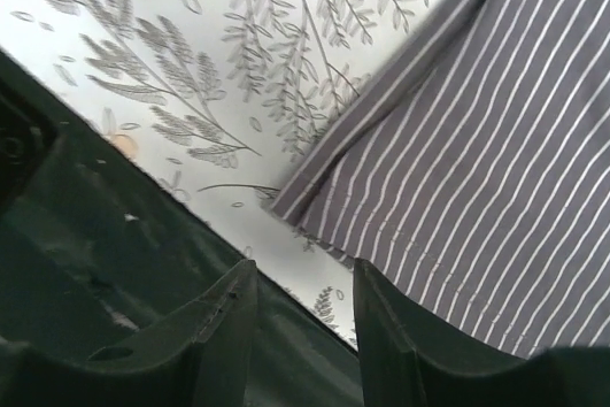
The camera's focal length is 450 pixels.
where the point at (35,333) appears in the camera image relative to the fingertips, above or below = Below
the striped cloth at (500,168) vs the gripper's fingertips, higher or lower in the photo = Higher
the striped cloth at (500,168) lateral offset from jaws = Right: 2.9 in
